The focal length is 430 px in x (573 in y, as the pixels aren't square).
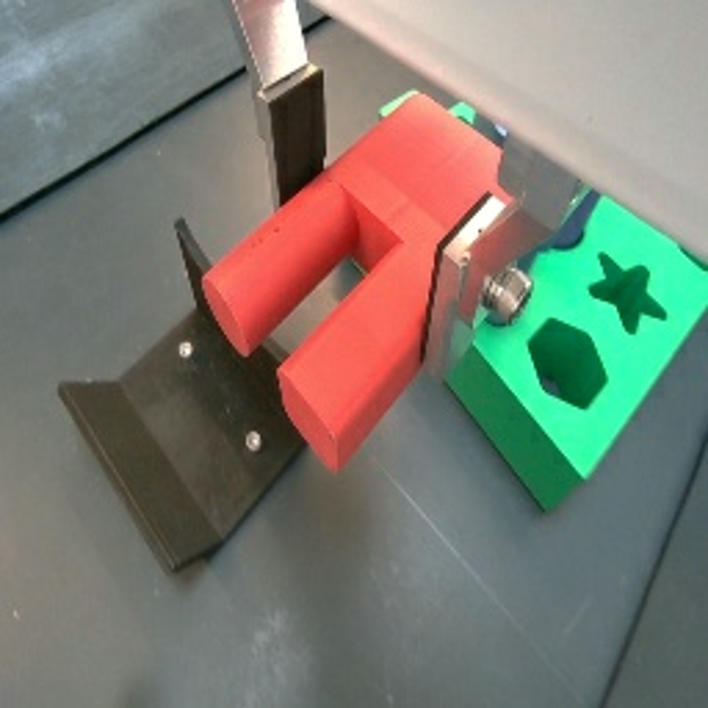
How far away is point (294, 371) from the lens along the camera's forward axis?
126 millimetres

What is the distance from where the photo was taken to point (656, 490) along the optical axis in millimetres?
304

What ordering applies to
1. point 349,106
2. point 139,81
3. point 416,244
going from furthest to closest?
point 349,106, point 139,81, point 416,244

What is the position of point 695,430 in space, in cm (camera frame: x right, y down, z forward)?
(26.7, 4.4, 32.6)

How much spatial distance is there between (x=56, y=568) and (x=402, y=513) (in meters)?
0.215

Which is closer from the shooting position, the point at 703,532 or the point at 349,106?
the point at 703,532

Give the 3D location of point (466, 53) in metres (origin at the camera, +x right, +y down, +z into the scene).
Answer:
(0.020, -0.038, 0.072)

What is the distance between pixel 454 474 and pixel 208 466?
0.167m

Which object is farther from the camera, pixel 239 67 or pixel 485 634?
pixel 239 67

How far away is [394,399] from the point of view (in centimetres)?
13.9

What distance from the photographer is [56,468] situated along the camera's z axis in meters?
0.282

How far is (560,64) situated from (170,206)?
1.239 feet

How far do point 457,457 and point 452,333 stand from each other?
7.70 inches

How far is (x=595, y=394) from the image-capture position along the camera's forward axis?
28.7cm

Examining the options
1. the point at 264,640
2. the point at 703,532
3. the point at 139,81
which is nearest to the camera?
the point at 264,640

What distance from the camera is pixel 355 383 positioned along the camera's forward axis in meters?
0.124

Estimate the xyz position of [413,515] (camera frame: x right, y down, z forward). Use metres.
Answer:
(0.045, 0.081, 0.286)

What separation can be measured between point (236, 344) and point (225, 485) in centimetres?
14.5

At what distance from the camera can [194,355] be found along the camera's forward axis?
31.6 centimetres

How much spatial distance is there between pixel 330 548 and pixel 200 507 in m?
0.084

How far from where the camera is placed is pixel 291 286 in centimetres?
14.9

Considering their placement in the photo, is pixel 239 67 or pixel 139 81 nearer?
pixel 139 81

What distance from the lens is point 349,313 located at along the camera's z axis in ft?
0.438
